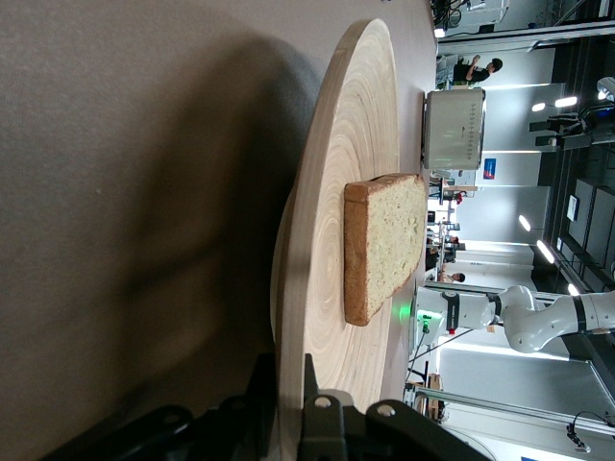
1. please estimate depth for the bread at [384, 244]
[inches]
Its depth is about 11 in.
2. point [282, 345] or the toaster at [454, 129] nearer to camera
The closer one is point [282, 345].
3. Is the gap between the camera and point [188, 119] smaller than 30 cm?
Yep.
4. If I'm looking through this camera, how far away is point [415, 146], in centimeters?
Looks like 101 cm.
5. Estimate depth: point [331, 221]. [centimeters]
I'd estimate 24 cm.
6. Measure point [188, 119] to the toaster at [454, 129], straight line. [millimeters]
Estimated: 1149 mm.
